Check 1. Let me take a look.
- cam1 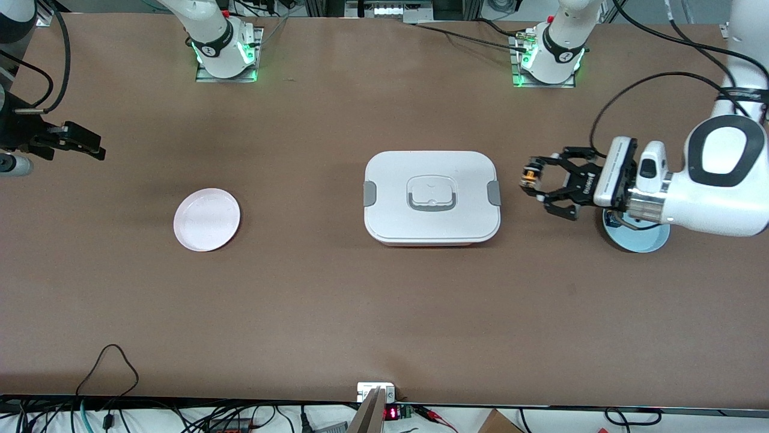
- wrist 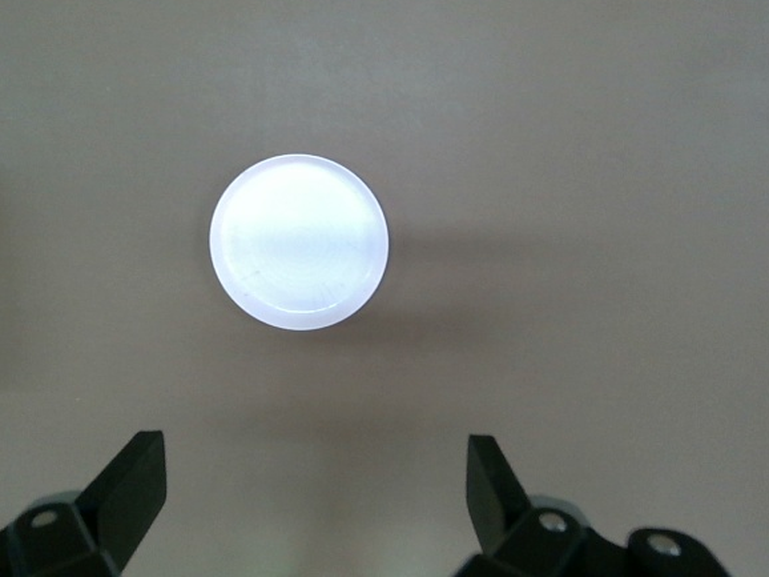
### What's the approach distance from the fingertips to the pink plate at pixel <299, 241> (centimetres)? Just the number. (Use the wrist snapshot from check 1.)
38.9

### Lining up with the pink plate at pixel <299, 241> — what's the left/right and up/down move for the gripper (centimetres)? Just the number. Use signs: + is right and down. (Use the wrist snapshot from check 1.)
-4.3, -3.4

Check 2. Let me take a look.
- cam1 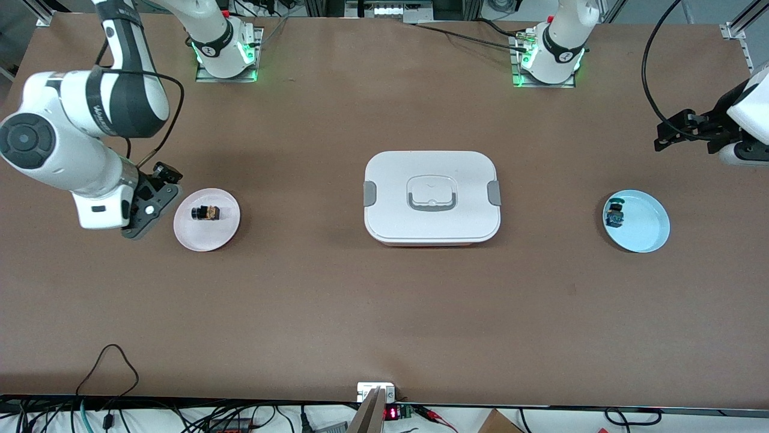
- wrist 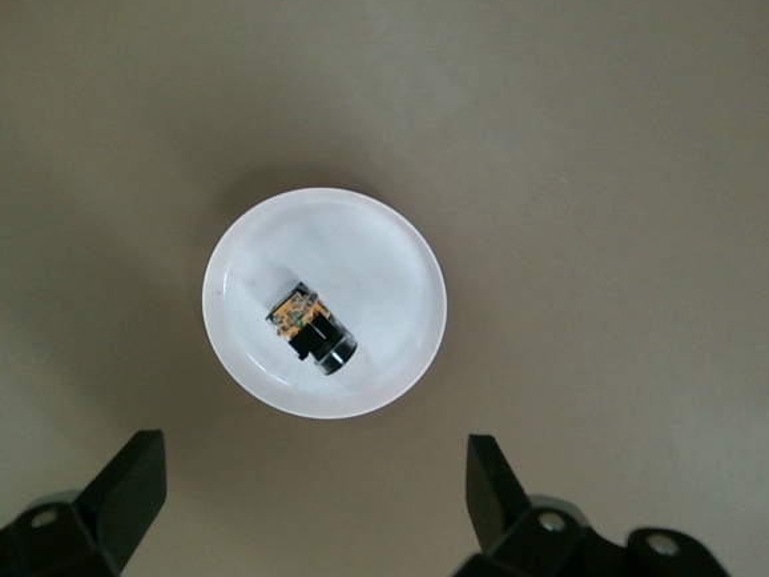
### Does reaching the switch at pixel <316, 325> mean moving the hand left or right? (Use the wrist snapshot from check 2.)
left

